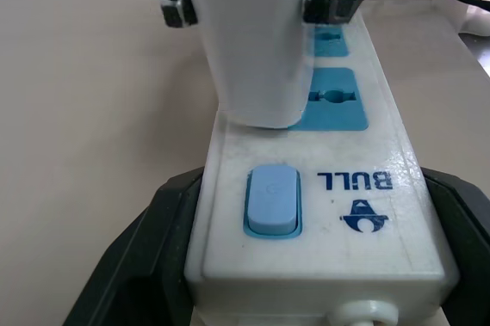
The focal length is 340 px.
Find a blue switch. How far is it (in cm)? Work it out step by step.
Position in the image: (272, 208)
Edge pixels: (247, 199), (299, 202)
Size in the image = sqrt((299 - 247)**2 + (202 - 199)**2) = 52 px
Actual size ~ 1.2 cm
Distance from the camera = focal length * actual size / size in the image = 340 * 1.2 / 52 = 7.8 cm
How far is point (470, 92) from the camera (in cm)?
16.5
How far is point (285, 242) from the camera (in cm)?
7.4
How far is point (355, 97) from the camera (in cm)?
10.9
